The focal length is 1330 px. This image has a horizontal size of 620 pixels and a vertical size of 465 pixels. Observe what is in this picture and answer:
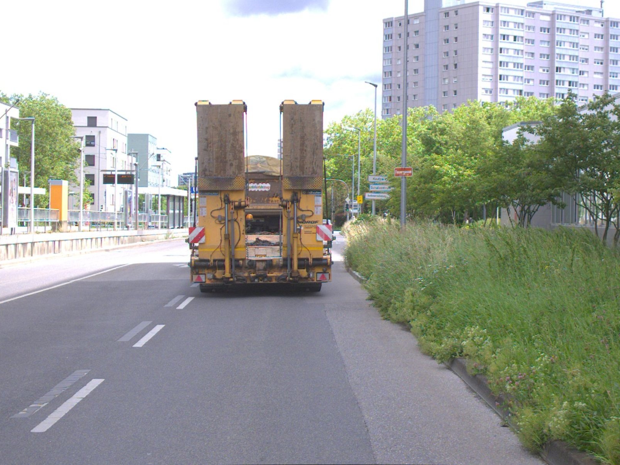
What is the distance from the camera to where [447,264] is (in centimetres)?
1644

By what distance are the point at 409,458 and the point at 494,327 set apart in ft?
14.7

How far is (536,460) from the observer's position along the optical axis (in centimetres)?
820

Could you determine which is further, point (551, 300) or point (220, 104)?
point (220, 104)

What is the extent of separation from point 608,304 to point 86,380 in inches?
227

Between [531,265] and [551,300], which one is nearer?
[551,300]

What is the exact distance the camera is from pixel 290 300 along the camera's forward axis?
23426 mm

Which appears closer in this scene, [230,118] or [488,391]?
[488,391]

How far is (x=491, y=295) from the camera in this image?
45.3ft

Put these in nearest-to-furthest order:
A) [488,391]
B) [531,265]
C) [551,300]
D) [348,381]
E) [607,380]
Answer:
[607,380]
[488,391]
[348,381]
[551,300]
[531,265]

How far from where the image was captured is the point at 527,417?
833 cm

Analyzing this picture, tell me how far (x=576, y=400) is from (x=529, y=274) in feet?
25.9

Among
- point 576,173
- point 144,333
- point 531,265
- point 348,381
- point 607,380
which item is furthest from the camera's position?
point 576,173

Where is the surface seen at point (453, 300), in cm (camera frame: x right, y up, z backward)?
(157, -73, -1450)

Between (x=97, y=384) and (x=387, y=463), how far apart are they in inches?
172

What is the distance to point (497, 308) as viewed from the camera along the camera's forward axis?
13270 mm

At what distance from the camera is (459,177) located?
45.5 meters

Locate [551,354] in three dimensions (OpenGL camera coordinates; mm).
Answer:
(1894, -950, -10401)

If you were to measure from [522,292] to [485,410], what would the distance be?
5.42 meters

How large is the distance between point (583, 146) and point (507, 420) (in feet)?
58.8

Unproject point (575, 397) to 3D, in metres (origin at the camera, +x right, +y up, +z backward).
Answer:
(1.64, -1.01, -8.20)

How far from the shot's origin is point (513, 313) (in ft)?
43.0

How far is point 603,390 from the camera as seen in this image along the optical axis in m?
7.60
